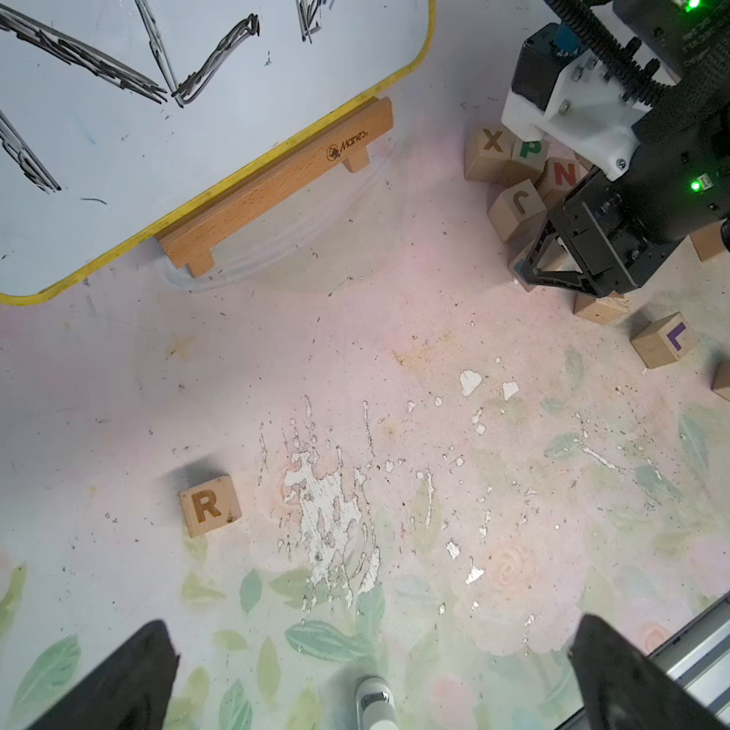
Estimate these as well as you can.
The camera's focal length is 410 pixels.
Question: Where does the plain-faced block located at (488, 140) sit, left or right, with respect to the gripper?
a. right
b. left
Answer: a

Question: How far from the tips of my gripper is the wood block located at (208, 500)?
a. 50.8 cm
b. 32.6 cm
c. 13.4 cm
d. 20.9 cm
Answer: d

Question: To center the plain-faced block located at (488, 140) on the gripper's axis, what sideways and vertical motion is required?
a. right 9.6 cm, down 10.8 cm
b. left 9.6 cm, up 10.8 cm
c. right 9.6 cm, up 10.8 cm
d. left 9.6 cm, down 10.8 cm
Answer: c

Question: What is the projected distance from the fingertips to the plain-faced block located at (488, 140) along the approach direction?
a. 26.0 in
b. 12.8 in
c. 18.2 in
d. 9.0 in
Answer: b

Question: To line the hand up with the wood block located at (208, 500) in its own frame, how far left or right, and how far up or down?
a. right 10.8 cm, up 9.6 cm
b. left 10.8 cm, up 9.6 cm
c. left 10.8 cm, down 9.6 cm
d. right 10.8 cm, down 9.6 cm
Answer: c

